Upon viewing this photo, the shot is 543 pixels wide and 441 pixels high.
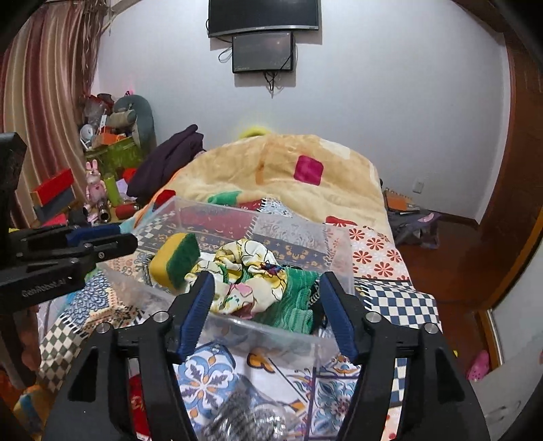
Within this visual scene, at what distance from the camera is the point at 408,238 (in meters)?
1.108

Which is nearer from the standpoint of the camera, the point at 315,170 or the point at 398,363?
the point at 398,363

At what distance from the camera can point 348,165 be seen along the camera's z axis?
630 millimetres

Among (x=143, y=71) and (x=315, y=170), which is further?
(x=143, y=71)

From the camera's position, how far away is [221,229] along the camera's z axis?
304 millimetres

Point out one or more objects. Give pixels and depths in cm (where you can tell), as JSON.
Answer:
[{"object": "clear plastic bin", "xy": [342, 251]}, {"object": "green knitted cloth", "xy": [295, 302], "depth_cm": 18.5}, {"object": "beige blanket", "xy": [282, 173], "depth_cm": 61.8}, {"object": "floral scrunchie", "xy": [247, 275], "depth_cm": 18.1}]

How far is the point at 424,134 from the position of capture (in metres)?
1.070

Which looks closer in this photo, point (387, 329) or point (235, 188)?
point (387, 329)

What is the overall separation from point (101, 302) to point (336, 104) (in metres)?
1.466

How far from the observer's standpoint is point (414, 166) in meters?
1.231

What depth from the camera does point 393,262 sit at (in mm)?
362

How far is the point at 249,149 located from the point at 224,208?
44.4 centimetres

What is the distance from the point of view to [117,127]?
127.7cm

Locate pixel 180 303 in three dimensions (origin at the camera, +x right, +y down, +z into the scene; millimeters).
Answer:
(-38, 35, 84)

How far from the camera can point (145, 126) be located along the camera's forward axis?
134.2 cm

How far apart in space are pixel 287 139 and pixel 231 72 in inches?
37.10

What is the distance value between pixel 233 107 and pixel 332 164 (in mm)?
1021

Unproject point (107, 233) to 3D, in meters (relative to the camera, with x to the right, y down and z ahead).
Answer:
(-0.153, 0.008, 0.161)
